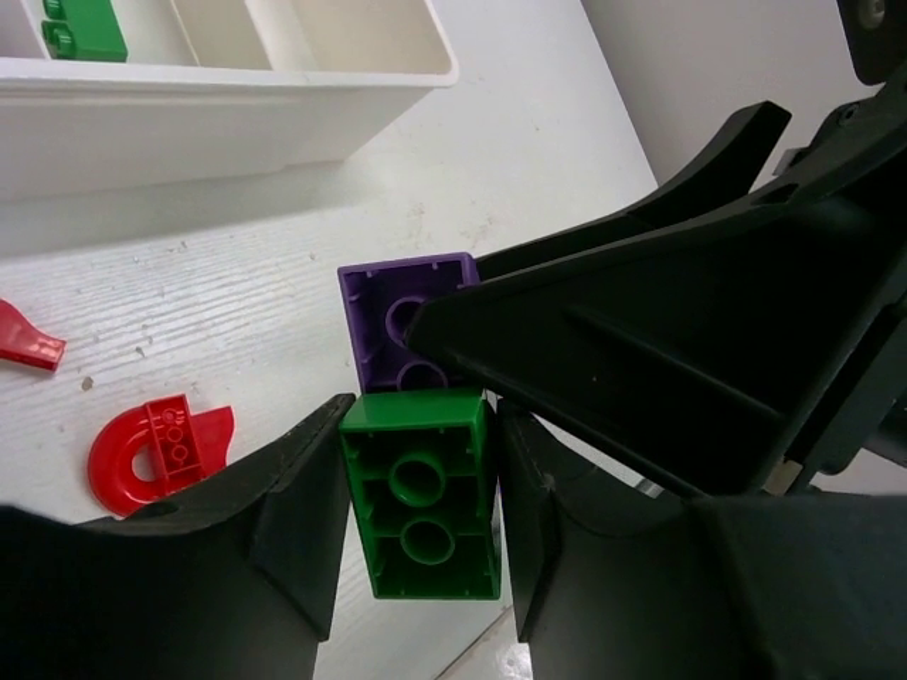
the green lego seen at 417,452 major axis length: 50 mm
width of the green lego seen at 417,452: 33 mm
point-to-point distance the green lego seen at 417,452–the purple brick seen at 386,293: 41 mm
